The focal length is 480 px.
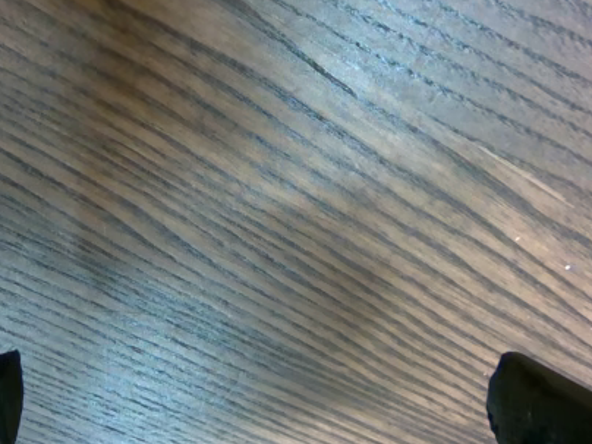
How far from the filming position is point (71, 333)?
123mm

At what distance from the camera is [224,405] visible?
139mm

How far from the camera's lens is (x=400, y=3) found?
11.3cm

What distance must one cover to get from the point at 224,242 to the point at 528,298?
9.0cm

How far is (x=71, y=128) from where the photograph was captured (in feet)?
0.352

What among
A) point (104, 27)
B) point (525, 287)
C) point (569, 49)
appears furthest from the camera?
point (525, 287)

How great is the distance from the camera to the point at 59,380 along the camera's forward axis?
12.7cm

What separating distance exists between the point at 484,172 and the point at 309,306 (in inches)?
2.30

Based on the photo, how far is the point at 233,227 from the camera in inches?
4.83

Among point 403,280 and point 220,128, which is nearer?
point 220,128

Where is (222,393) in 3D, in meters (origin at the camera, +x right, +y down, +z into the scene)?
(-0.022, 0.050, 0.138)

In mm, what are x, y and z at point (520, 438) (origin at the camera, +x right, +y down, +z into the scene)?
(38, 37, 86)

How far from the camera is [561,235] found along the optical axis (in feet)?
0.465

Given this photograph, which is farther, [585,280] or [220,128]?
[585,280]

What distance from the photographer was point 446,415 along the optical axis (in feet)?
0.509

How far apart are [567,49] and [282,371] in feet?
0.370

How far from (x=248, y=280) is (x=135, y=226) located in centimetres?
3.3

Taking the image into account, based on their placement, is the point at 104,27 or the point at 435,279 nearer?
the point at 104,27

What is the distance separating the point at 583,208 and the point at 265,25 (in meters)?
0.100

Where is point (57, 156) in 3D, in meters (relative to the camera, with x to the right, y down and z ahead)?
(-0.057, -0.016, 0.109)

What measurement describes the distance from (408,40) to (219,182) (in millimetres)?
57

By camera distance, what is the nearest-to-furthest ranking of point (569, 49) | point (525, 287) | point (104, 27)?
point (104, 27) < point (569, 49) < point (525, 287)

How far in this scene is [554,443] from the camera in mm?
77
